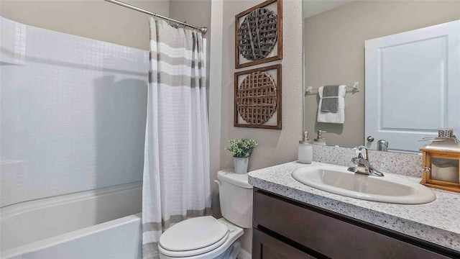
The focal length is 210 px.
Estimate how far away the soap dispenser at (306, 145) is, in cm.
123.0
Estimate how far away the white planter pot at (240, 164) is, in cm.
155.8
